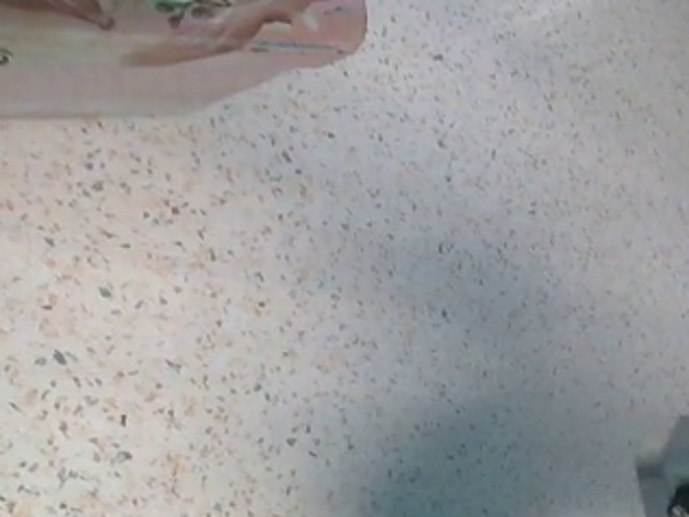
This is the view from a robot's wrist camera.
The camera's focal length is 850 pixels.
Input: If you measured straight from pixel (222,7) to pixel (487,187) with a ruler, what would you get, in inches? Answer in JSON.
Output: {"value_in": 9.5}
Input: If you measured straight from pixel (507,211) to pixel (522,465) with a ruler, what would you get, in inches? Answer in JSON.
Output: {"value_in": 5.4}
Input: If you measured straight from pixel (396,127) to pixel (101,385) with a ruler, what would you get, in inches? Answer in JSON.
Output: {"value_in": 7.4}
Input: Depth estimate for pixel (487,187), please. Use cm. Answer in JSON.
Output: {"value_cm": 44.4}
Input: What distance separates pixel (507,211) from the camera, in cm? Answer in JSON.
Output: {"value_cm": 45.3}
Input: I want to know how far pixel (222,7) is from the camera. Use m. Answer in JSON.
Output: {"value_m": 0.228}
